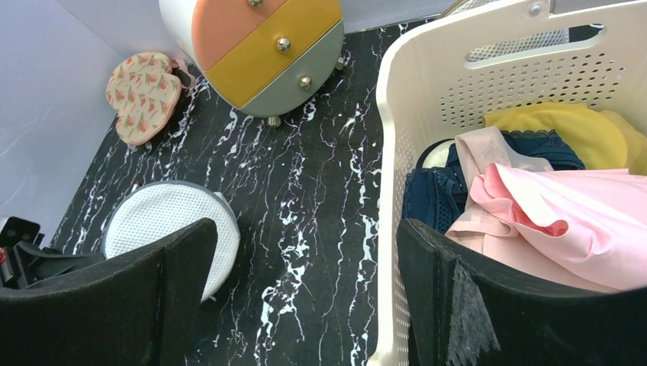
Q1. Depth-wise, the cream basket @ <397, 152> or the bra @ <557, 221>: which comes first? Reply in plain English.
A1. From the camera's viewpoint, the closer of the cream basket @ <397, 152> and the bra @ <557, 221> is the bra.

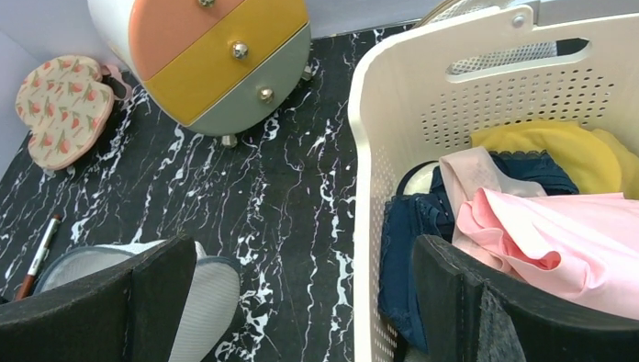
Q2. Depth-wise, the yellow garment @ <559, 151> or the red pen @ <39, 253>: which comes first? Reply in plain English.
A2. From the camera's viewpoint, the closer of the yellow garment @ <559, 151> and the red pen @ <39, 253> is the yellow garment.

